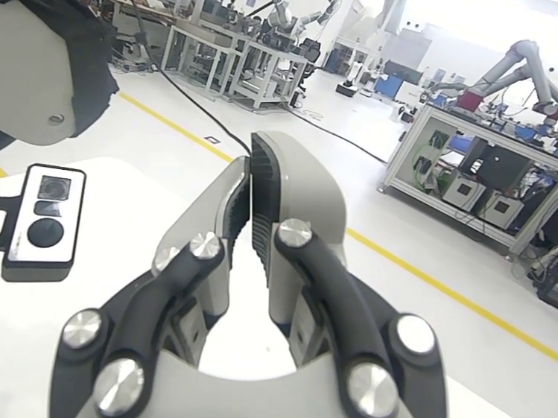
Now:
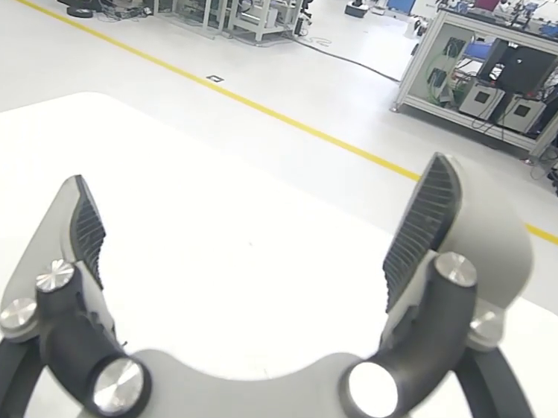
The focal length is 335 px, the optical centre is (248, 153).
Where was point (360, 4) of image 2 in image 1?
[350, 85]
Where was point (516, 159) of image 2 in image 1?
[497, 254]
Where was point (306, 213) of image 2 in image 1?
hidden
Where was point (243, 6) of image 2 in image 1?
[246, 75]
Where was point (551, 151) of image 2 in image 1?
[530, 250]
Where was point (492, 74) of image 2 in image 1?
[473, 168]
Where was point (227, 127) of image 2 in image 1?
hidden
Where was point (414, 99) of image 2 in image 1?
[401, 183]
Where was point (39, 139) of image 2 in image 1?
hidden
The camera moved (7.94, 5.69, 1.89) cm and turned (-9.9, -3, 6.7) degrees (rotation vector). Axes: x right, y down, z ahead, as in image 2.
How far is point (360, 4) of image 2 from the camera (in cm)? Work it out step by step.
Match in image 1: (350, 85)
Lens distortion: small
With the camera's turn undone = (350, 85) rotated by (9.9, 3, -6.7) degrees = (363, 6)
Shift in x = 363 - 360 = 3 px, too small to triangulate
Depth ≈ 594.5 cm
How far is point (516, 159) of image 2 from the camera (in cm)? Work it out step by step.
Match in image 1: (497, 254)
Lens distortion: small
With the camera's turn undone = (497, 254) rotated by (9.9, 3, -6.7) degrees = (524, 166)
Shift in x = 524 - 516 = 8 px, too small to triangulate
Depth ≈ 276.9 cm
